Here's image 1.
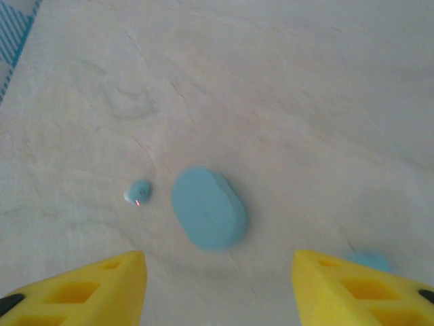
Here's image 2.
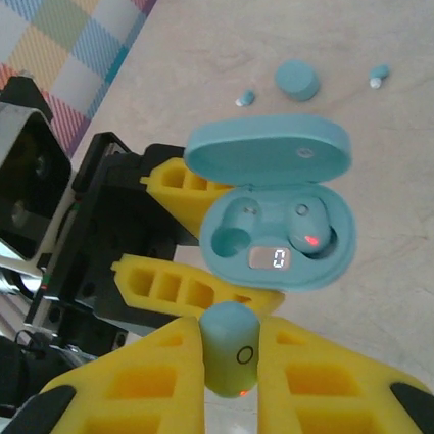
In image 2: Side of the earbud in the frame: right.
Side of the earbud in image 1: left.
